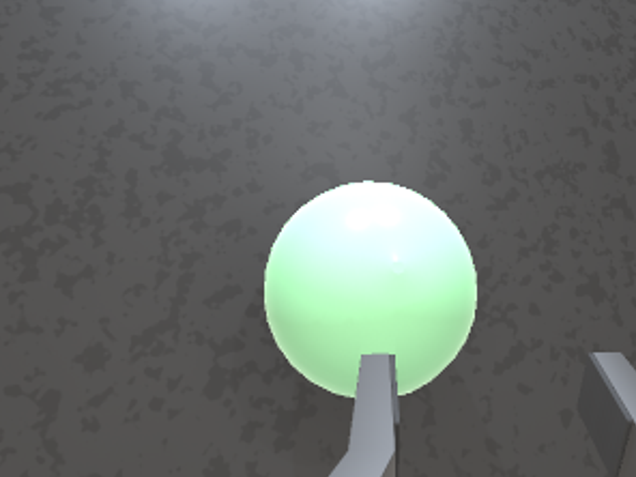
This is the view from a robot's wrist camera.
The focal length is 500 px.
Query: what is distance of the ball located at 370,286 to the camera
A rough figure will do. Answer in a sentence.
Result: Measured from the camera, the ball located at 370,286 is 13 cm away.
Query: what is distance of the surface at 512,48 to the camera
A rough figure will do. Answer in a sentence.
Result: Measured from the camera, the surface at 512,48 is 23 cm away.
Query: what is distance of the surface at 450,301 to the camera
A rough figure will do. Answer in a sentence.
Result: Measured from the camera, the surface at 450,301 is 13 cm away.
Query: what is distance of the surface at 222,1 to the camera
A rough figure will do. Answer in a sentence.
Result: Measured from the camera, the surface at 222,1 is 22 cm away.
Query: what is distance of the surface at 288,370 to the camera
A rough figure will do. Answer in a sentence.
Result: Measured from the camera, the surface at 288,370 is 19 cm away.
